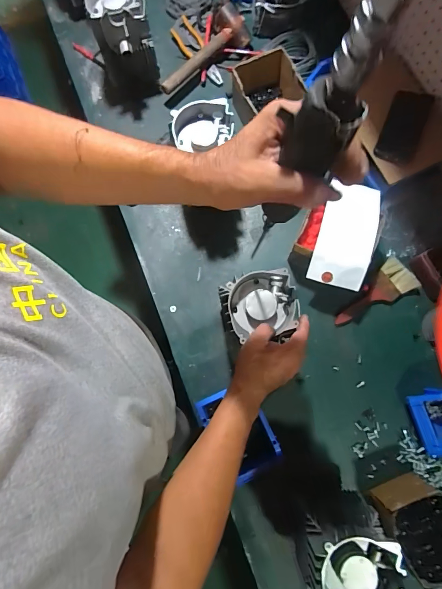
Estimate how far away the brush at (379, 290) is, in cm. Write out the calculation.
Opposite edges: (398, 260), (337, 326)
True size parallel to the image plane ~ 19.9 cm
Apparent size = sqrt((398 - 337)**2 + (326 - 260)**2) = 90 px
Focal length ~ 320 px
Depth = focal length * true size / apparent size = 320 * 19.9 / 90 = 70.8 cm
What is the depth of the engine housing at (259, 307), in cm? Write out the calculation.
Opposite edges: (221, 307), (300, 307)
True size parallel to the image plane ~ 13.2 cm
Apparent size = 300 - 221 = 79 px
Depth = focal length * true size / apparent size = 320 * 13.2 / 79 = 53.5 cm
